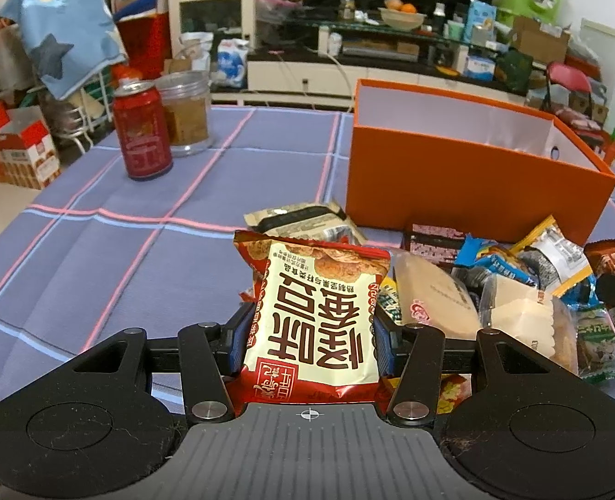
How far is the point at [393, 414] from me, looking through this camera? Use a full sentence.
The estimated depth of the point at [393, 414] from the camera is 0.063m.
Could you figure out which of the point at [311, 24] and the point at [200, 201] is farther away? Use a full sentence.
Of the point at [311, 24] and the point at [200, 201], the more remote from the camera is the point at [311, 24].
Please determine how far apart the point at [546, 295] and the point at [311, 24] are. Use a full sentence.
The straight-line distance between the point at [546, 295] and the point at [311, 24] is 1.647m.
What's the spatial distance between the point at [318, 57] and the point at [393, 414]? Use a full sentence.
In the real scene, the point at [318, 57] and the point at [393, 414] are separated by 1.682m, point to point.
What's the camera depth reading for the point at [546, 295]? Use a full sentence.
Looking through the camera, the point at [546, 295] is about 0.180m away.
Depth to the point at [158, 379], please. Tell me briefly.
The point at [158, 379] sits 0.208m from the camera.
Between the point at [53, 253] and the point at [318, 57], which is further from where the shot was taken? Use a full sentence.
Of the point at [318, 57] and the point at [53, 253], the one farther from the camera is the point at [318, 57].
